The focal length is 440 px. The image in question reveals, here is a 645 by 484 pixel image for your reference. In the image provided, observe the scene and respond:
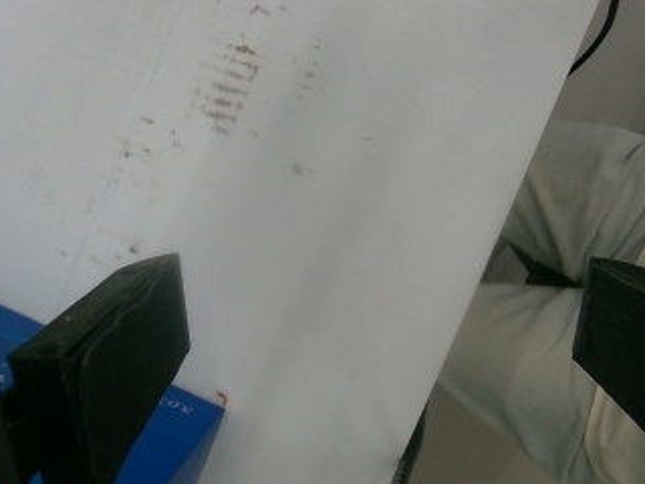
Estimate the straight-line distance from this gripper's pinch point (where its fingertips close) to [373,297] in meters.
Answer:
0.228

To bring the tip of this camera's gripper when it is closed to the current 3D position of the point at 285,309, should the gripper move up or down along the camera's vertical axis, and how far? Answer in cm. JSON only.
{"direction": "down", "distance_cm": 4.5}

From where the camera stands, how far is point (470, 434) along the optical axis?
96.4 cm

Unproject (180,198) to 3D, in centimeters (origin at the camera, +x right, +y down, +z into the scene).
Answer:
(-11.2, -3.4, 34.8)

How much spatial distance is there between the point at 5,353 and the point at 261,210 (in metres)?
0.194

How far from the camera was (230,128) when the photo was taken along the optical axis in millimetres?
346

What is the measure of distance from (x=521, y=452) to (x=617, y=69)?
2.870 feet

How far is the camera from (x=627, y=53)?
93.6 centimetres

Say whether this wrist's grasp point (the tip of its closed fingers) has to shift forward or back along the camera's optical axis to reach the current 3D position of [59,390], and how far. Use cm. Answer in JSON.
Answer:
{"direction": "back", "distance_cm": 5.2}

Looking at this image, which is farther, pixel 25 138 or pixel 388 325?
pixel 25 138

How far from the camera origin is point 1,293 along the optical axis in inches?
14.07

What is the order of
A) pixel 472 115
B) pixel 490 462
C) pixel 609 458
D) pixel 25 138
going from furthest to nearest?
pixel 490 462, pixel 609 458, pixel 25 138, pixel 472 115

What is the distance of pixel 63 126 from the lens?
0.356 m

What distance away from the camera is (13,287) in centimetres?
35.7

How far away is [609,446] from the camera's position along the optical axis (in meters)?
0.398

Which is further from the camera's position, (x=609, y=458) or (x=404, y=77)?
(x=609, y=458)

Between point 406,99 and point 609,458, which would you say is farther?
point 609,458

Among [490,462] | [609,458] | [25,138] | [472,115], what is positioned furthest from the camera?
[490,462]

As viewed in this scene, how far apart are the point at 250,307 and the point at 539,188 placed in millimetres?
343

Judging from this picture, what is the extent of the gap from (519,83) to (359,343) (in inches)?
9.25

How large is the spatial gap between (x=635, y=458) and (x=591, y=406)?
52mm

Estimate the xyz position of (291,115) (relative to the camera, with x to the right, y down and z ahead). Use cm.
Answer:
(-2.4, -9.8, 34.3)

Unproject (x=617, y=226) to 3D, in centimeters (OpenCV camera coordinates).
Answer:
(31.1, -1.6, 44.9)

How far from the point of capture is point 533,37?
0.331m

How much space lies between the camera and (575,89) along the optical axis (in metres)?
0.936

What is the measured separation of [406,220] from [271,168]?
112 millimetres

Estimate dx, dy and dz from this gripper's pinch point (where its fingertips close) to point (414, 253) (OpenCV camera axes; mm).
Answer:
(58, 1, 222)
